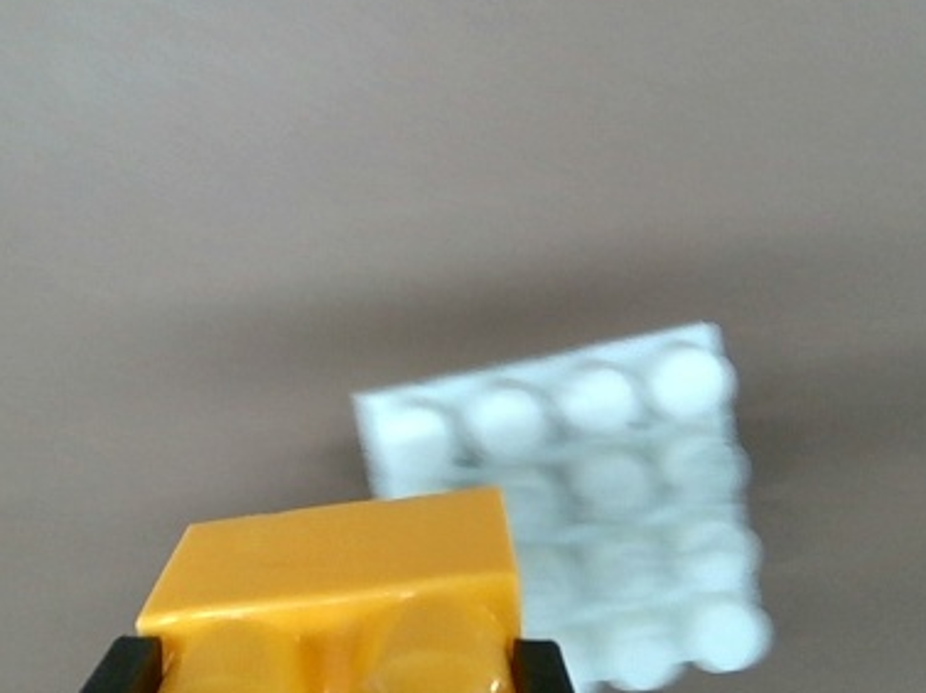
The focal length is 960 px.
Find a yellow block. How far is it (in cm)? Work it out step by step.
Pixel: (335, 630)
Endpoints: (165, 681), (510, 642)
Span in pixels = √((510 − 165)² + (681 − 642)²) = 347 px
Actual span ≈ 5.3 cm
Depth = focal length × actual span ÷ span in pixels = 960 × 5.3 ÷ 347 = 14.7 cm
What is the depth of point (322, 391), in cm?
33.6
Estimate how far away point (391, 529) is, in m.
0.172
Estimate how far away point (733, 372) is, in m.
0.344
